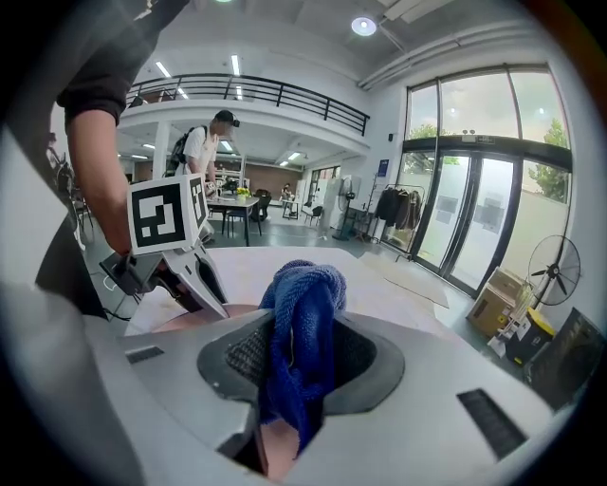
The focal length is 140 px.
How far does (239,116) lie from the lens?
2.416m

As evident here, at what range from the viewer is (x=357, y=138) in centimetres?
321.4

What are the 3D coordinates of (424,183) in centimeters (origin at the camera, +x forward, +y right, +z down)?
(235.3, 254.9, -117.6)

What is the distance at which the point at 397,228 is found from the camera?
2588 millimetres

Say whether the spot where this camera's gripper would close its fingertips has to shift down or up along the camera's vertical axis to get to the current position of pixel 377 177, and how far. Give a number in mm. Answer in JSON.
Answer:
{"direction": "up", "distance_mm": 1636}

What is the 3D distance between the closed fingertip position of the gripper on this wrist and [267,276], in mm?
236

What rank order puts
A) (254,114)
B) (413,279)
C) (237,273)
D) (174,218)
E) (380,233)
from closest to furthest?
(174,218), (237,273), (413,279), (254,114), (380,233)

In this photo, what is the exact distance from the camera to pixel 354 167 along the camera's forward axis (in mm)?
3986

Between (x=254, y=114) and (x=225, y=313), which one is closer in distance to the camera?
(x=225, y=313)

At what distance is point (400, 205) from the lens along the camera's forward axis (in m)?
2.530

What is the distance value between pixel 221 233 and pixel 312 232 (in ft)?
6.770

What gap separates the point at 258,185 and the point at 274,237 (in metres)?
3.469

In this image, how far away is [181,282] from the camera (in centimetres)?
12.3

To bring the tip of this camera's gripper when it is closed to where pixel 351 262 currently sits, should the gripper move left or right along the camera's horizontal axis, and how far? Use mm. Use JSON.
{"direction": "right", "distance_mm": 173}

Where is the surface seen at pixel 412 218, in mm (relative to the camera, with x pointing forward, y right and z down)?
(2413, 2159, -415)

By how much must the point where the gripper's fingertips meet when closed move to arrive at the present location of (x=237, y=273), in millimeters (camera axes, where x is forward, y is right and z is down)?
(208, -145, 27)

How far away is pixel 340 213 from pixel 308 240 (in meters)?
1.731

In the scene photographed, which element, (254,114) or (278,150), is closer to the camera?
(254,114)

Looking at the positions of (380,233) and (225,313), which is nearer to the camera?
(225,313)

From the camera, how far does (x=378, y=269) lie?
2087mm

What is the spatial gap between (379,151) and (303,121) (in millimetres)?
2049

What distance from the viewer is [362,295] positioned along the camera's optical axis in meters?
0.313

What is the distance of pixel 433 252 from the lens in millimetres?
2221

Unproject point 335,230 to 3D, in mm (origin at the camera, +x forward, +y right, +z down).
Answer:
(4224, 979, -290)

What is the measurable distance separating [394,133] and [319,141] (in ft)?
6.480

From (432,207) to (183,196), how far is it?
349.0cm

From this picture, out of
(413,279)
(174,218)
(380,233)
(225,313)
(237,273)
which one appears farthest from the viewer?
(380,233)
